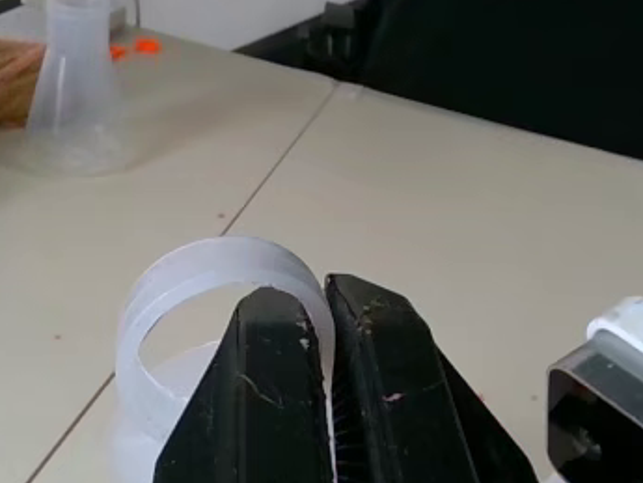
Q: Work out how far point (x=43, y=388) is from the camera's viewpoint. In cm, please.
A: Point (x=43, y=388) sits about 37.6 centimetres away.
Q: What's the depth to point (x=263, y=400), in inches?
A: Point (x=263, y=400) sits about 2.6 inches away.
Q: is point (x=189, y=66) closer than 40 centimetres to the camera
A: no
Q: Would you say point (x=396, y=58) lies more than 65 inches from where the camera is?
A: no
